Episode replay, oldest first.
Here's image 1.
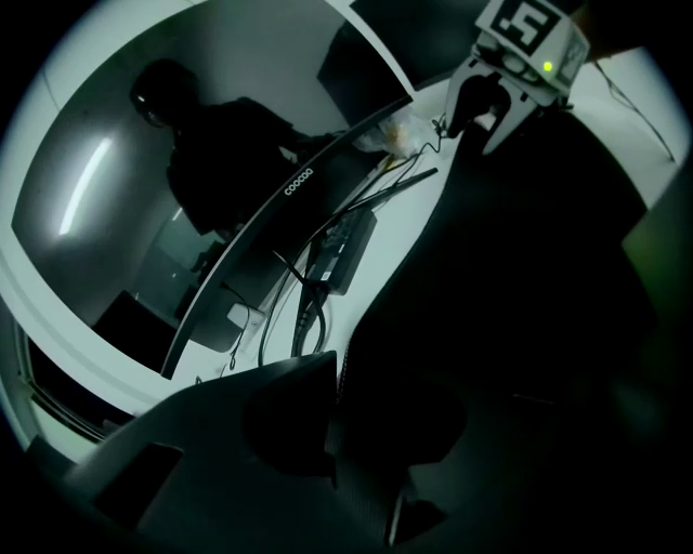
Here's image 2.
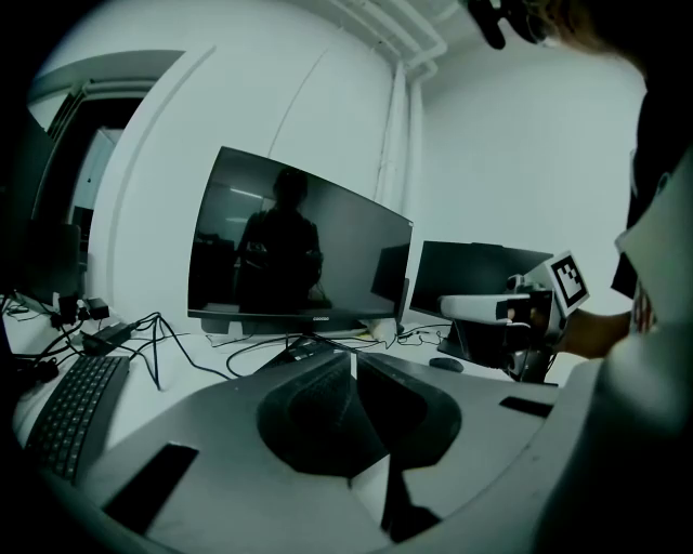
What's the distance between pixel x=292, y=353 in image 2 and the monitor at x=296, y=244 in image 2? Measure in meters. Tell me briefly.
0.260 meters or so.
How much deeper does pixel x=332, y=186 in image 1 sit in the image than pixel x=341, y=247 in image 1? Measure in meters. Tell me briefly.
Just about 0.105 meters.
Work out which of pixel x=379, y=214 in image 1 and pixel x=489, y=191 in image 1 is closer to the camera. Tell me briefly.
pixel x=489, y=191 in image 1
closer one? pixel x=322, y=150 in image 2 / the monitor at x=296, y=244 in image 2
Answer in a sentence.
Pretty sure it's the monitor at x=296, y=244 in image 2.
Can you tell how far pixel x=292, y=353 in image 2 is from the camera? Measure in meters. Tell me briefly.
0.360 meters.
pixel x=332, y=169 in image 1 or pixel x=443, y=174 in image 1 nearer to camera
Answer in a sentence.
Pixel x=443, y=174 in image 1 is in front.
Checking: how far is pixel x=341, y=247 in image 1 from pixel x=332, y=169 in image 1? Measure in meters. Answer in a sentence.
My estimate is 0.194 meters.
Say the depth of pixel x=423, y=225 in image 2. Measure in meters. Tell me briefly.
About 0.983 meters from the camera.
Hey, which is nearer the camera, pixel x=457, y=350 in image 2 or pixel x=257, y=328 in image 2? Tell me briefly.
Should be pixel x=257, y=328 in image 2.
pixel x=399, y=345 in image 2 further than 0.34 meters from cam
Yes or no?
Yes
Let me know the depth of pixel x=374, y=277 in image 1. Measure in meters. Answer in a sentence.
It's about 0.172 meters away.
